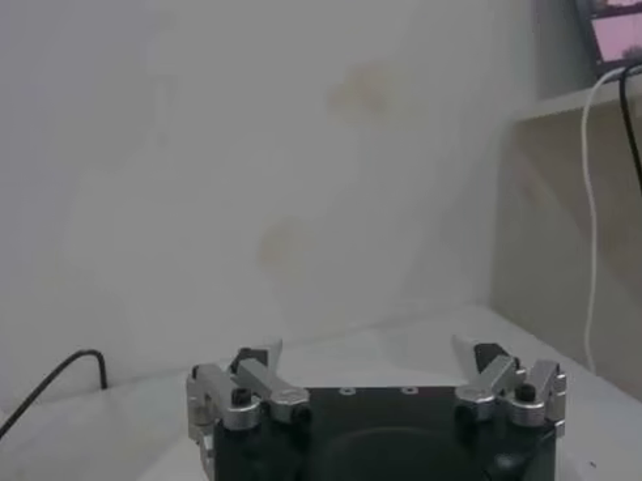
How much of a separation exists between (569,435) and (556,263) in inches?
13.99

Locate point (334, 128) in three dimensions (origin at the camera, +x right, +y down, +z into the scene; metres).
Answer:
(0.017, -0.142, 0.551)

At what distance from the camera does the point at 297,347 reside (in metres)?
0.58

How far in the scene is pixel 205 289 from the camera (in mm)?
565

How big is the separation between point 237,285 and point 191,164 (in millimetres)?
163

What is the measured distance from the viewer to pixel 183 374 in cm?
56.4

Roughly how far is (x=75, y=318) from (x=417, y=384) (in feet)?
1.41

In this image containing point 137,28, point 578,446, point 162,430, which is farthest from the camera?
point 137,28

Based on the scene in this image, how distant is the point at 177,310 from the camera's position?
56.6cm

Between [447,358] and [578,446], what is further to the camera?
[447,358]

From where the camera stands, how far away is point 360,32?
536mm

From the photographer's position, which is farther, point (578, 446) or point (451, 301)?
point (451, 301)

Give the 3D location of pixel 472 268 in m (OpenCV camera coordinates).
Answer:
(0.215, 0.040, 0.598)

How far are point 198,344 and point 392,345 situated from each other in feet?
0.84

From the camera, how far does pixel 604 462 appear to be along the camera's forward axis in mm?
278

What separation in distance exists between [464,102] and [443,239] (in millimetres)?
185

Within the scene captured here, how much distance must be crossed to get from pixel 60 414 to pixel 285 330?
0.28m

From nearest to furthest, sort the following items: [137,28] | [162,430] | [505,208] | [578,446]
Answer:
[578,446], [162,430], [137,28], [505,208]

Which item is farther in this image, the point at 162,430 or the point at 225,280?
the point at 225,280

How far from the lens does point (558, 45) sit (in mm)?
561

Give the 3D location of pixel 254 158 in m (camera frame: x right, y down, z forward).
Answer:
(-0.082, -0.102, 0.547)

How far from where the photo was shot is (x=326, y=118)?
0.55 metres

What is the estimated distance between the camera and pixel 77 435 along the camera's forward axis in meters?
0.47
